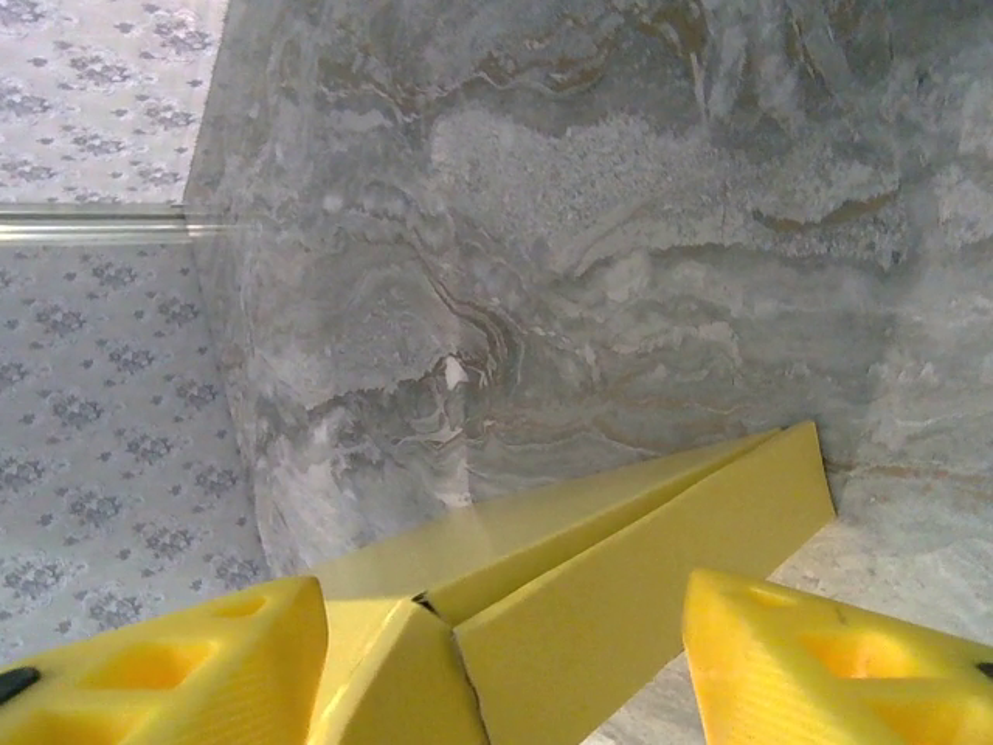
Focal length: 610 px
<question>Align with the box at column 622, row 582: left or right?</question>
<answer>right</answer>
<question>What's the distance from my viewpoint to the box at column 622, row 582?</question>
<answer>approximately 13.0 centimetres</answer>
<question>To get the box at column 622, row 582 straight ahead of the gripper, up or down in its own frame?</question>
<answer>down</answer>
